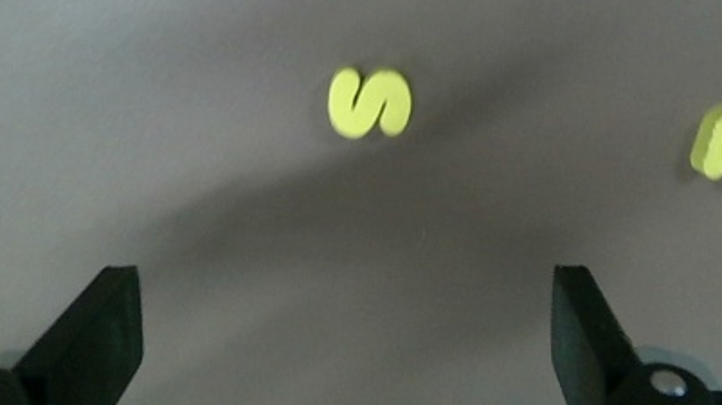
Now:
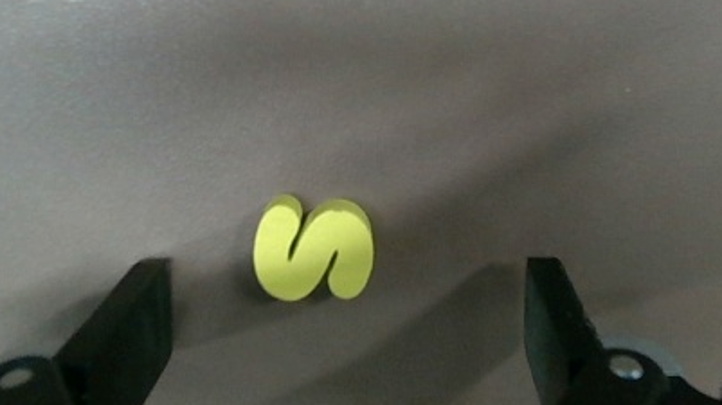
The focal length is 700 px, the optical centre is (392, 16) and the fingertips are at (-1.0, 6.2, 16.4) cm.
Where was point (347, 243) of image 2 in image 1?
[392, 94]
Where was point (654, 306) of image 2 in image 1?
[607, 139]
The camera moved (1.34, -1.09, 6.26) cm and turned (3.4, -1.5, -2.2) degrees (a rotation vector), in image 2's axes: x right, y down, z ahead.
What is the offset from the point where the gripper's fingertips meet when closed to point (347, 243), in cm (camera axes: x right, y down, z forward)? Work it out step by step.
In image 1: (392, 94)
Lens distortion: small
With the camera's turn undone = (392, 94) rotated by (-3.4, 1.5, 2.2) degrees = (407, 137)
Disparity in y = 137 - 243 = -106 px
Pixels from centre = 137 - 16 = 121 px
Depth = (focal length * move down - pixels from centre * move ahead) / disparity = (700 * (-1.09) - 121 * 6.26) / (-106) = (-763 - 757.46) / (-106) = -1520.46 / (-106) = 14.3 cm
Right of the camera = (x - centre x) * depth / focal length = (347 - 392) * 14.3 / 700 = -0.9 cm
Down from the camera = (y - centre y) * depth / focal length = (243 - 16) * 14.3 / 700 = 4.6 cm
Offset = (right, down, depth) - fingertips = (-0.9, 4.6, 14.3) - (-1.0, 6.2, 16.4) = (0.1, -1.6, -2.1) cm
If I closed now, would that point be between the fingertips? maybe
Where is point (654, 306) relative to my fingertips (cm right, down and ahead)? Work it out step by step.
In image 1: (607, 139)
Lens distortion: small
With the camera's turn undone = (607, 139) rotated by (-3.4, 1.5, 2.2) degrees = (624, 192)
Disparity in y = 192 - 306 = -114 px
Pixels from centre = 192 - 16 = 176 px
Depth = (focal length * move down - pixels from centre * move ahead) / disparity = (700 * (-1.09) - 176 * 6.26) / (-114) = (-763 - 1101.76) / (-114) = -1864.76 / (-114) = 16.4 cm
Right of the camera = (x - centre x) * depth / focal length = (654 - 392) * 16.4 / 700 = 6.1 cm
Down from the camera = (y - centre y) * depth / focal length = (306 - 16) * 16.4 / 700 = 6.8 cm
Offset = (right, down, depth) - fingertips = (6.1, 6.8, 16.4) - (-1.0, 6.2, 16.4) = (7.1, 0.6, 0.0) cm
If I closed now, would that point be between the fingertips? no
